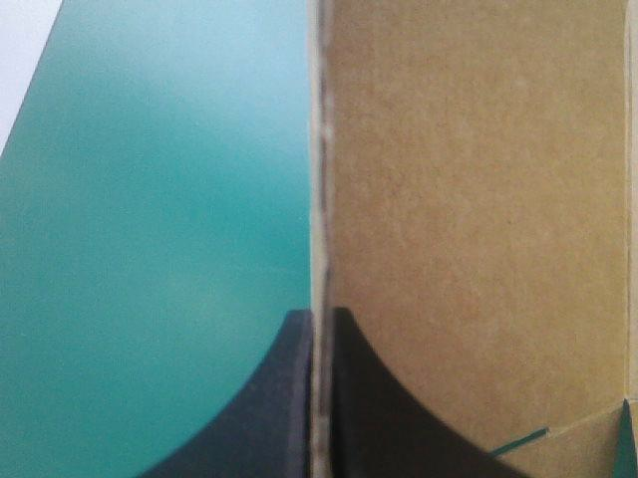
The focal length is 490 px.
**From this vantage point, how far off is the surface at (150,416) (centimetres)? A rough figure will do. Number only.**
40

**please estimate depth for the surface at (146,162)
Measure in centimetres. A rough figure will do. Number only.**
40

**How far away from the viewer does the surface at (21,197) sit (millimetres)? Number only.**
456

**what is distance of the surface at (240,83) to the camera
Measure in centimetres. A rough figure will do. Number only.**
36

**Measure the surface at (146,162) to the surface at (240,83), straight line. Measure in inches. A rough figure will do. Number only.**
4

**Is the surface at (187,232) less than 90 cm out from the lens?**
Yes.

